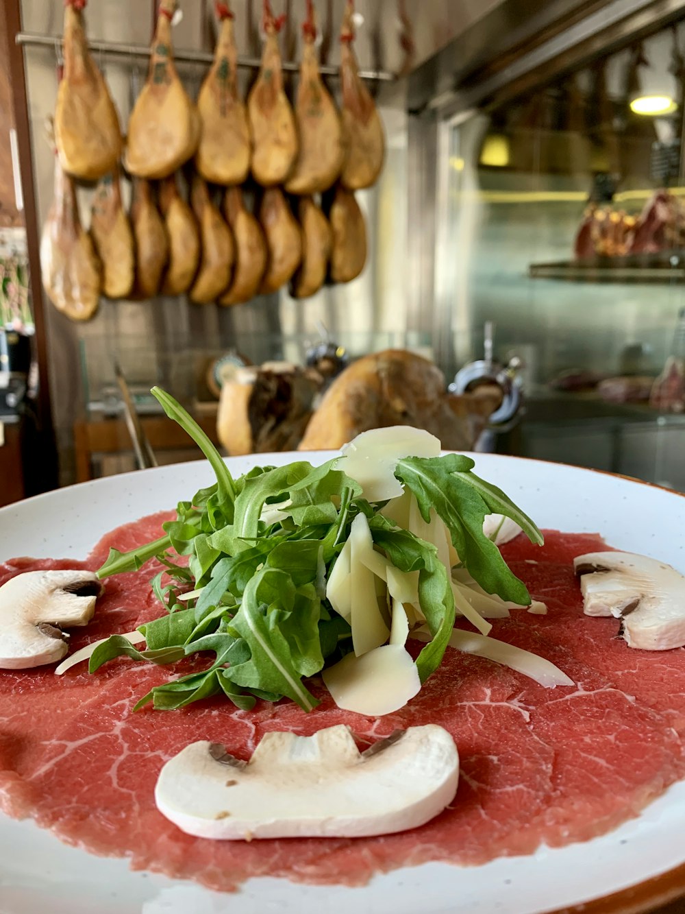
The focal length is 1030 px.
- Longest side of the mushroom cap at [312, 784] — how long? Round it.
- 6cm
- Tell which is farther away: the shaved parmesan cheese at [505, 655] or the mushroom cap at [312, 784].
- The shaved parmesan cheese
